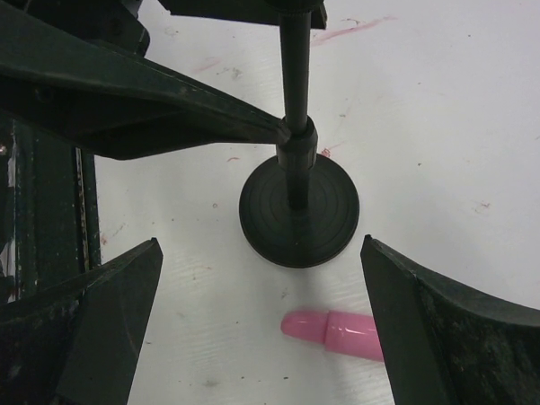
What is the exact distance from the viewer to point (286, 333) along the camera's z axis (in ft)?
0.914

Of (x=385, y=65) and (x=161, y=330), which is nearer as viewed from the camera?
(x=161, y=330)

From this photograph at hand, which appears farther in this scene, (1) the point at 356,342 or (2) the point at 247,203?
(2) the point at 247,203

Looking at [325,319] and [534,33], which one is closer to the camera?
[325,319]

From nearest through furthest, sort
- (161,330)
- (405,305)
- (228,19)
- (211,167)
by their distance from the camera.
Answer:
(405,305) < (228,19) < (161,330) < (211,167)

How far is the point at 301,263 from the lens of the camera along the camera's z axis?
1.001 ft

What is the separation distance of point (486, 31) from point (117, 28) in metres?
0.401

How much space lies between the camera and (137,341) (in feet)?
0.407

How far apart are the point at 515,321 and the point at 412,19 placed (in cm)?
42.4

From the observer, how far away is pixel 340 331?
10.43 inches

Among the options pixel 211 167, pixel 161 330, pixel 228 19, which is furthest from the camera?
pixel 211 167

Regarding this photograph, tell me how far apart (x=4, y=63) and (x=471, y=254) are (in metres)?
0.332

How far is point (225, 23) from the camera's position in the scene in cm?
42.3

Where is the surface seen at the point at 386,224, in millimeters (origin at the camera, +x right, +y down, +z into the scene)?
(106, 20, 319)

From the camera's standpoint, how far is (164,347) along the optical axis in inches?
11.89

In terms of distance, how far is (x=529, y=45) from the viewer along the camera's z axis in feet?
1.213

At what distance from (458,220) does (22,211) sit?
0.427 metres

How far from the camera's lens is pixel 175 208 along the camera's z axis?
34.6 cm

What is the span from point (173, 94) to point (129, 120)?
0.094ft

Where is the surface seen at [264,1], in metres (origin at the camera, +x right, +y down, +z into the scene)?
(-0.002, -0.070, 0.121)

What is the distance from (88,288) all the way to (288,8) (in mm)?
105

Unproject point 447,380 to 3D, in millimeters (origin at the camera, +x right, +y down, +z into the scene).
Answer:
(39, 39, 76)

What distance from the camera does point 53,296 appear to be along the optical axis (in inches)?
3.56
